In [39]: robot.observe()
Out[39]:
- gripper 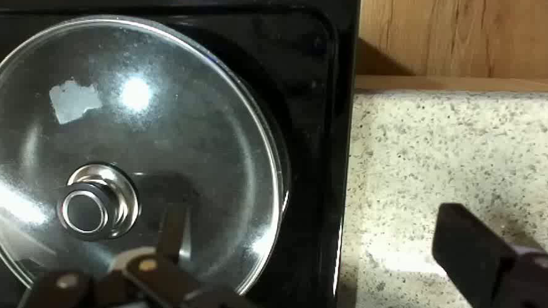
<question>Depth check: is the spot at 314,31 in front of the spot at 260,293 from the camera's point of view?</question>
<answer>yes</answer>
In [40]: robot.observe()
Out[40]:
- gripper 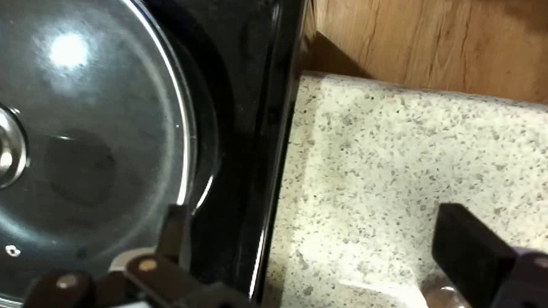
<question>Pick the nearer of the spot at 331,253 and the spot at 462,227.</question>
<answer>spot at 462,227</answer>
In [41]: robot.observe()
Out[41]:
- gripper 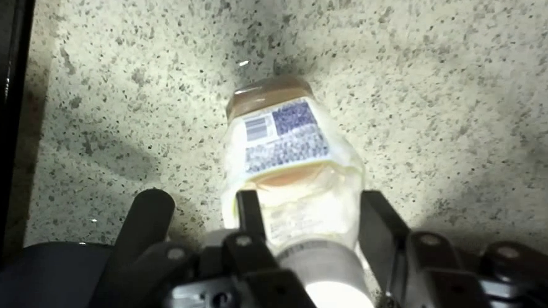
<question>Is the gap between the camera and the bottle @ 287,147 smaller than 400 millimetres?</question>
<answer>yes</answer>
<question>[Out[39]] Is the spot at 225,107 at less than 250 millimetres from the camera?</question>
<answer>no</answer>
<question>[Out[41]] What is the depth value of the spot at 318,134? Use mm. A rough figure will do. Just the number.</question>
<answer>216</answer>
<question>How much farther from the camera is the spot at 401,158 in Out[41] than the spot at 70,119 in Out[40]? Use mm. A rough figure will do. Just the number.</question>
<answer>59</answer>
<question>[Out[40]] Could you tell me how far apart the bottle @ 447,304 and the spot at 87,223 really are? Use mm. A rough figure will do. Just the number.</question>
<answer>308</answer>
